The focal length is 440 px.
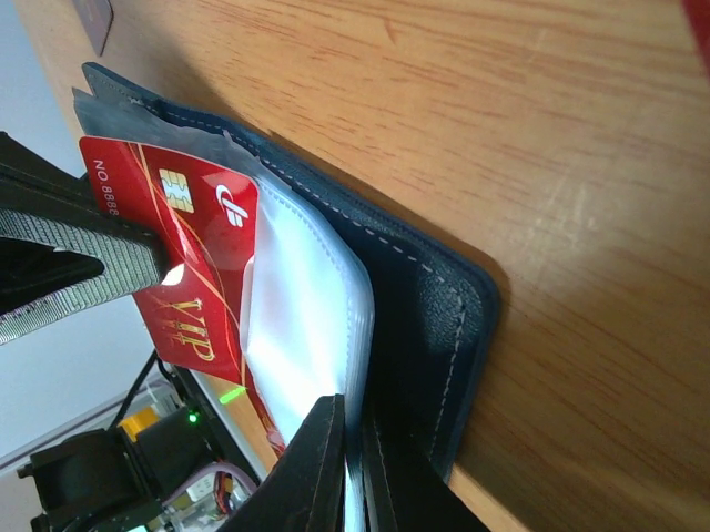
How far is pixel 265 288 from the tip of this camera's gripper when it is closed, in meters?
0.04

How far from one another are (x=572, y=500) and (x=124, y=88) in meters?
0.15

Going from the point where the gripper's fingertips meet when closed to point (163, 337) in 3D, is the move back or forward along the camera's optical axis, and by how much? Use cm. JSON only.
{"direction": "forward", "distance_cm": 5.2}

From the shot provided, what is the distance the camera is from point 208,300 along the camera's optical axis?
128mm

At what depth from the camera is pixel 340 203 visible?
0.245 feet

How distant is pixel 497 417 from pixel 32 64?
559mm

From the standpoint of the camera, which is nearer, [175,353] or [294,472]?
[294,472]

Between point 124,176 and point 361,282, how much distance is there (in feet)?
0.26

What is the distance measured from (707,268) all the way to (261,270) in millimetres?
88

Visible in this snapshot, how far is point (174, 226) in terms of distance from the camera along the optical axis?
4.59 inches

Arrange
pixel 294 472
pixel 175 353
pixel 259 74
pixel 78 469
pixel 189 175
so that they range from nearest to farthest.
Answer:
pixel 294 472 < pixel 259 74 < pixel 189 175 < pixel 175 353 < pixel 78 469

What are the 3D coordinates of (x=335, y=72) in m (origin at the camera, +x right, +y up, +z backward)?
(-0.002, 0.028, -0.064)

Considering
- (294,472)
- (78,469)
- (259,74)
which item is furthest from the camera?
(78,469)

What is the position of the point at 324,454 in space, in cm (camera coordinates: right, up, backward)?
(-0.4, -3.0, -6.8)

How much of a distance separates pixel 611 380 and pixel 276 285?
2.85 inches

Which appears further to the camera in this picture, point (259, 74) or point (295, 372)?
point (295, 372)

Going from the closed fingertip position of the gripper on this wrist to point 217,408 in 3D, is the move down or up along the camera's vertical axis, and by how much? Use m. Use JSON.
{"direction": "down", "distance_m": 0.096}

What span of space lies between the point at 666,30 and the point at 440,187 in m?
0.03

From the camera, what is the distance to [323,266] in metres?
0.08

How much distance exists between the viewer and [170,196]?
111 millimetres

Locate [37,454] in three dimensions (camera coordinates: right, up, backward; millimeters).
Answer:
(-256, -156, -351)

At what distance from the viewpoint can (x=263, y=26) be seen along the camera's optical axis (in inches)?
2.92

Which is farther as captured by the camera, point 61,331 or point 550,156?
point 61,331

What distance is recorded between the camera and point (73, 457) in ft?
1.17

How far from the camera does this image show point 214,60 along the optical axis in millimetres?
95

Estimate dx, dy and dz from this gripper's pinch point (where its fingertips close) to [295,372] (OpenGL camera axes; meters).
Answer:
(-0.015, 0.005, -0.019)

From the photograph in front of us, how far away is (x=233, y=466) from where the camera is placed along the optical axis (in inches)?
14.96
